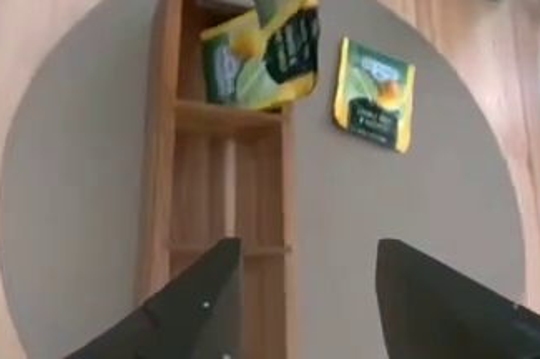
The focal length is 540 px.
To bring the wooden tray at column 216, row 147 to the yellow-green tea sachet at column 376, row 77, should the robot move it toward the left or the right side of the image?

right

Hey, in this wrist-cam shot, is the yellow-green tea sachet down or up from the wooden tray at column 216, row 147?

up

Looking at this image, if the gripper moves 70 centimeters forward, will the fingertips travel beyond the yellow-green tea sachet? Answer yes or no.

yes

